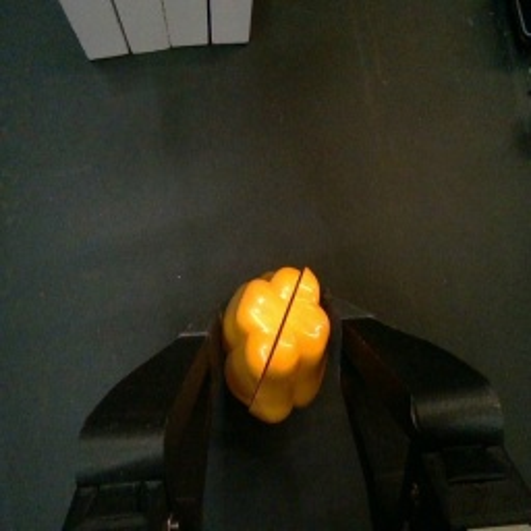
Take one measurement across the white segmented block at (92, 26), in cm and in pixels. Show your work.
Actual size ≈ 2.1 cm
Endpoints: (78, 32), (117, 18)
Apparent size = √((117 - 78)² + (32 - 18)²) = 41 px
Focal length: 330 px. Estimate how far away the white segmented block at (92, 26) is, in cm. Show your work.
Depth = focal length · actual size / apparent size = 330 · 2.1 / 41 = 16.9 cm
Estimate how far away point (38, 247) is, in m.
0.167
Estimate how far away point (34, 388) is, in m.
0.162
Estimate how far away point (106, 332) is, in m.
0.167
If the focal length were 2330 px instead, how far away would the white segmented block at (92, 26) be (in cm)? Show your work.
Depth = focal length · actual size / apparent size = 2330 · 2.1 / 41 = 119.3 cm
